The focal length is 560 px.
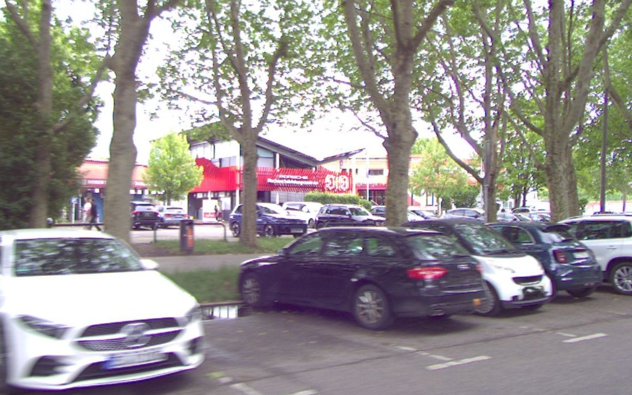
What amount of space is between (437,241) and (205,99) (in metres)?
15.5

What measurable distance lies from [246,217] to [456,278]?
40.7 ft

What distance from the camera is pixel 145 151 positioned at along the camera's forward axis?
39448mm

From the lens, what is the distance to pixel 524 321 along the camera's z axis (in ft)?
27.9

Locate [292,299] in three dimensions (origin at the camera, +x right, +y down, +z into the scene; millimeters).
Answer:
(-402, 1645, 9339)

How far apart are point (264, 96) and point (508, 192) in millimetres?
59313

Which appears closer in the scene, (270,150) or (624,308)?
(624,308)

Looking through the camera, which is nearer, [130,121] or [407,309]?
[407,309]

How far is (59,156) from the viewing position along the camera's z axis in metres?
15.5

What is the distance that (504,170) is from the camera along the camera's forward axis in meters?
64.5

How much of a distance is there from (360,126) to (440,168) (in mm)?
30442

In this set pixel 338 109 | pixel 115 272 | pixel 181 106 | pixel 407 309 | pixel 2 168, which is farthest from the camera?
pixel 338 109

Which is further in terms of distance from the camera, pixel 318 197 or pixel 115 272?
pixel 318 197

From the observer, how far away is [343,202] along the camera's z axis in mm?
49375

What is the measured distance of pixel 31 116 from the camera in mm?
18044

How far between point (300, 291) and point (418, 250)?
1996mm

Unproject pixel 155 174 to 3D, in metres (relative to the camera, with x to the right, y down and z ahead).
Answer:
(-11.53, -1.56, 38.91)

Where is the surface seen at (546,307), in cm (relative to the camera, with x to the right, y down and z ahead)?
(381, 177, 987)

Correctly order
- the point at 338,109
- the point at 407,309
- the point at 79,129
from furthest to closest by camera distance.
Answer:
the point at 338,109, the point at 79,129, the point at 407,309

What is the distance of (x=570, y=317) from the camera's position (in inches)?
356

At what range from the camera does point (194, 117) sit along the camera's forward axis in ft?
84.5

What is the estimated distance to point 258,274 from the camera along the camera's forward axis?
9.93 metres

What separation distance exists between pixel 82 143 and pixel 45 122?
142cm
